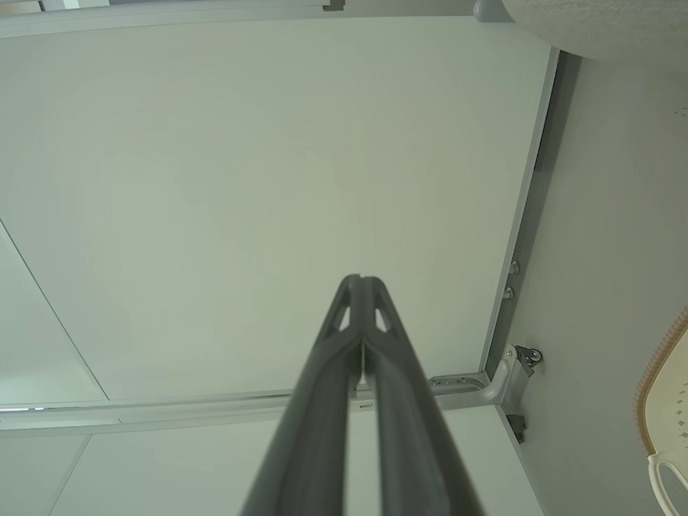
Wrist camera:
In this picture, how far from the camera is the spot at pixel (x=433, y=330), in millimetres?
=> 993 mm.
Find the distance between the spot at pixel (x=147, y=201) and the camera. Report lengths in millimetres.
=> 758 mm.
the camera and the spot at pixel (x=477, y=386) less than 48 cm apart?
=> No.
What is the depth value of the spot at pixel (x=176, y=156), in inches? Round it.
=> 28 in.
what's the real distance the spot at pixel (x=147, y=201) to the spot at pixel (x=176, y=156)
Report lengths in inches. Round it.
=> 5 in.
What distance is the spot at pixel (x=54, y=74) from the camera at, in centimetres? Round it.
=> 63 cm.
